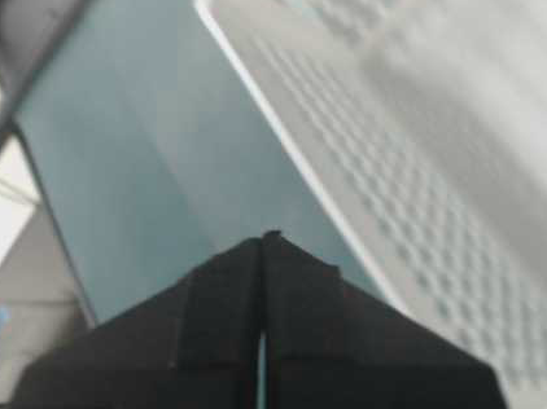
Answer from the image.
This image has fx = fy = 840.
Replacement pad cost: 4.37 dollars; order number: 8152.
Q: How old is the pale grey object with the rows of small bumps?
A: The photo can't show how old it is.
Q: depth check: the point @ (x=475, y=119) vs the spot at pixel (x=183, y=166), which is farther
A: the spot at pixel (x=183, y=166)
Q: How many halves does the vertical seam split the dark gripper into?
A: Two halves.
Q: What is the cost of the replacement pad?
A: The replacement pad costs 4.37 dollars.
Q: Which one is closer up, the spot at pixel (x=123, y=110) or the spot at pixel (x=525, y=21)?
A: the spot at pixel (x=525, y=21)
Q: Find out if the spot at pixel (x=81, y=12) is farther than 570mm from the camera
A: yes
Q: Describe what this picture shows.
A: A blurry close-up shows a dark gripper at the bottom in front of a flat blue-green surface, with a pale grey object covered in rows of small bumps on the right.
